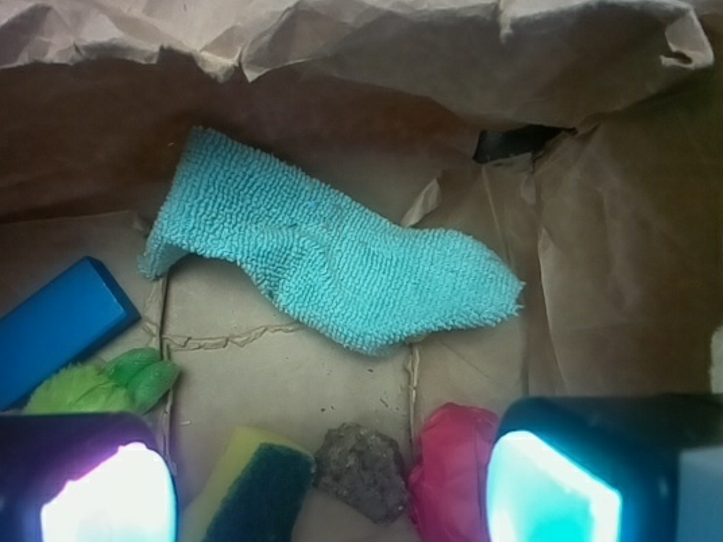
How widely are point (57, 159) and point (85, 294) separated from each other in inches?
1.99

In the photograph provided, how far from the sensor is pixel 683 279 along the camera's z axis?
0.126 meters

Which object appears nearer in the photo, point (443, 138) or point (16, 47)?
point (16, 47)

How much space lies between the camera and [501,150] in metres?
0.198

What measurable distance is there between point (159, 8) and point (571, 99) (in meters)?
0.111

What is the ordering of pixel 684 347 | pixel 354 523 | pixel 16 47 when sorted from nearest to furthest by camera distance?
pixel 16 47, pixel 684 347, pixel 354 523

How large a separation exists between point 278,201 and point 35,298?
0.099 m

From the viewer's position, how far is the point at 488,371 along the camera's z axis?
19.8cm

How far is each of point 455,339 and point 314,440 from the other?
0.243ft

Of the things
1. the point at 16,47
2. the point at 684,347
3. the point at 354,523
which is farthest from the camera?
the point at 354,523

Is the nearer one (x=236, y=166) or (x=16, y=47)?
(x=16, y=47)

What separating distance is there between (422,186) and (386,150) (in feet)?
0.074

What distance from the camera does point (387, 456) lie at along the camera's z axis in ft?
0.547

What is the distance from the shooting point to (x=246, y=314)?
183 mm

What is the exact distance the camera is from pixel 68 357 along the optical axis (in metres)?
0.150

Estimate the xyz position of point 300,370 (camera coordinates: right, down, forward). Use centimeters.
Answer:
(-2.5, 4.2, 18.5)

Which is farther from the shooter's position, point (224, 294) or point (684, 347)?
point (224, 294)

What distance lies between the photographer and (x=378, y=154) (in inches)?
7.81

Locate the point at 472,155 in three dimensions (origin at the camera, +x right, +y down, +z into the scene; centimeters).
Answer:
(5.1, -5.2, 20.8)

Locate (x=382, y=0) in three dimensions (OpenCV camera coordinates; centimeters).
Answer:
(0.4, -5.3, 8.7)

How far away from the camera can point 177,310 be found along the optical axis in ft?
0.581

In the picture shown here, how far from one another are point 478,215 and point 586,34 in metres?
0.110

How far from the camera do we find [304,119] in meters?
0.176
